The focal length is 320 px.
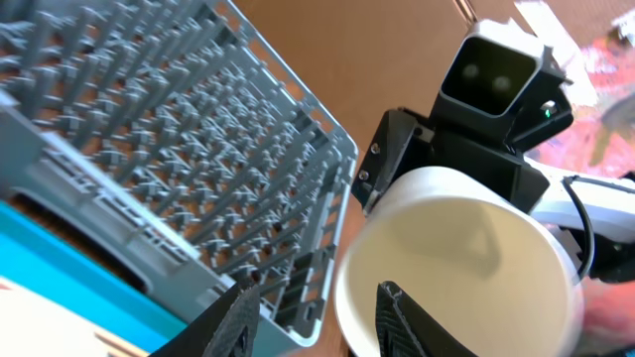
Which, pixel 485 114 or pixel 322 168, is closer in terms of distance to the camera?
pixel 485 114

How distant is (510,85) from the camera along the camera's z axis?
0.599ft

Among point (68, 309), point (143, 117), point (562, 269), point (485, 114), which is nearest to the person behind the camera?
point (562, 269)

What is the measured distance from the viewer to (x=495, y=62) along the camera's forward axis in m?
0.179

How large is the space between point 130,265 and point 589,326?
1652 millimetres

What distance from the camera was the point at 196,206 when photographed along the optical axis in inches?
17.22

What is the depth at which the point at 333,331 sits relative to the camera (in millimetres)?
520

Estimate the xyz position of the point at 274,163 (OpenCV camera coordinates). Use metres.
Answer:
(-0.083, -0.031, 0.608)

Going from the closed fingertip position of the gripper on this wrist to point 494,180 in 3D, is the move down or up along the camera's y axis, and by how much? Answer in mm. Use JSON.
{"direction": "up", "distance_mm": 33}

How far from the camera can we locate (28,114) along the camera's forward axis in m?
0.331

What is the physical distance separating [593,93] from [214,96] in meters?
0.973

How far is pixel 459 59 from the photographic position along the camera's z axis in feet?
0.612

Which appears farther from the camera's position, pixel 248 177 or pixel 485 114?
pixel 248 177

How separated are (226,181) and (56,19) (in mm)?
288

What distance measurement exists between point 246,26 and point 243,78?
0.336 ft

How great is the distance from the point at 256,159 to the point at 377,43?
51.9cm

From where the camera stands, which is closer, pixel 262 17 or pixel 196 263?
pixel 196 263

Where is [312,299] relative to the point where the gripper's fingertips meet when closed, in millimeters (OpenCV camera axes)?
(-7, 120, 315)

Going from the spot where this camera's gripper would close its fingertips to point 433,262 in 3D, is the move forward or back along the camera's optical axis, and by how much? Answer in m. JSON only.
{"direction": "forward", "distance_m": 0.043}

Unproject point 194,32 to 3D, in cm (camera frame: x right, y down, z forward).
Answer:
(-22.6, -27.0, 58.7)

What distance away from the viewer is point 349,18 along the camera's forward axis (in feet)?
2.756

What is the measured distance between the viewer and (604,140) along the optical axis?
3.002 feet

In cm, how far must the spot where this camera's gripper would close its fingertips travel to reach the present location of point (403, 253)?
5.5

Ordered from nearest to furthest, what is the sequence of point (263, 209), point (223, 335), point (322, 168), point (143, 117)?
point (223, 335) → point (143, 117) → point (263, 209) → point (322, 168)

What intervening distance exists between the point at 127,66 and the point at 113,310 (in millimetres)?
327

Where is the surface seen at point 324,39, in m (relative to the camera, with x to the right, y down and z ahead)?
(0.017, -0.381, 0.873)

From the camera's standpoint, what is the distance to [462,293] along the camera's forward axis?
0.130m
